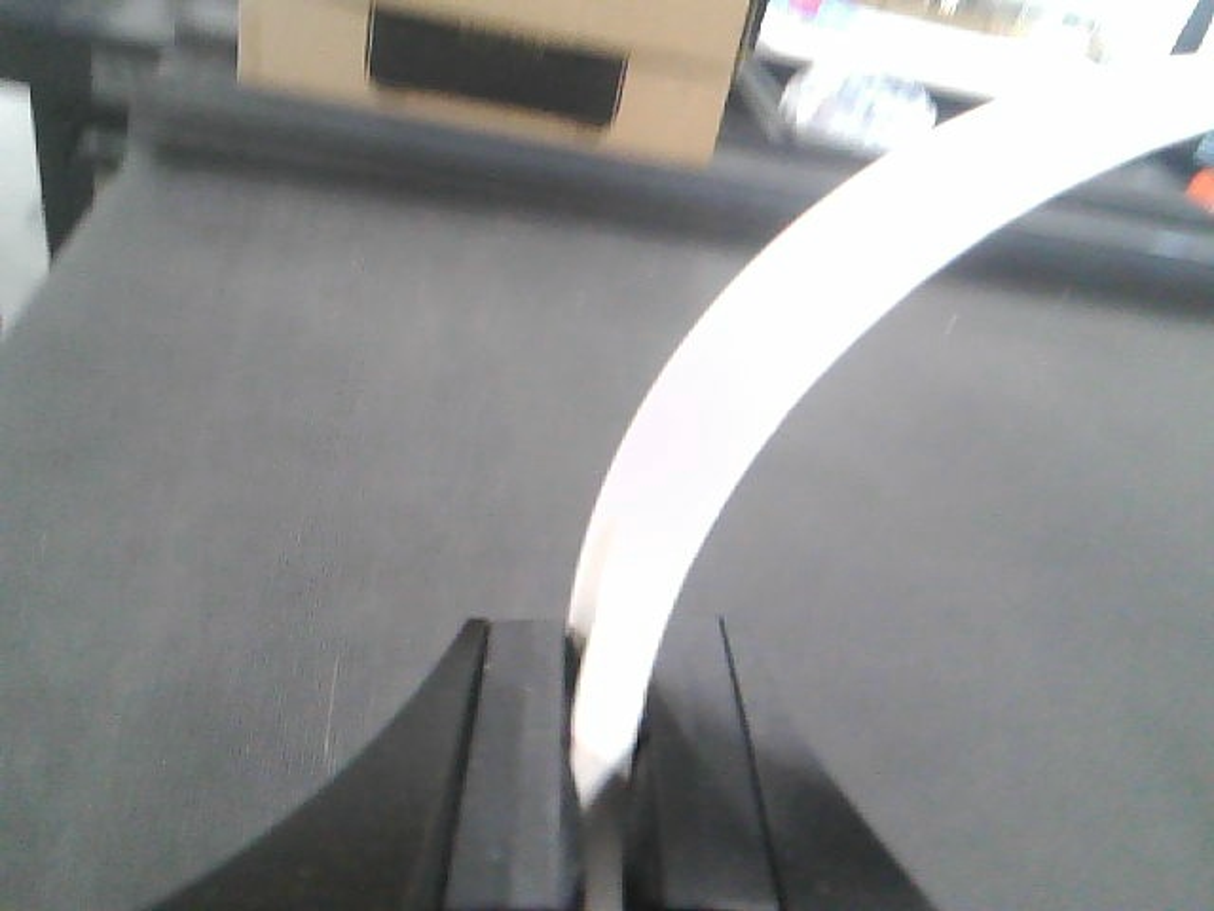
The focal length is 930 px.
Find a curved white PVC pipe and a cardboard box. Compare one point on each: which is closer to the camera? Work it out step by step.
Curved white PVC pipe: pixel (938, 194), depth ≈ 9.0 cm
Cardboard box: pixel (626, 76), depth ≈ 87.2 cm
Depths: 9.0 < 87.2
Closer: curved white PVC pipe
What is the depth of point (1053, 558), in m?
0.647
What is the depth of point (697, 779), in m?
0.083
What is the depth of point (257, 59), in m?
0.821
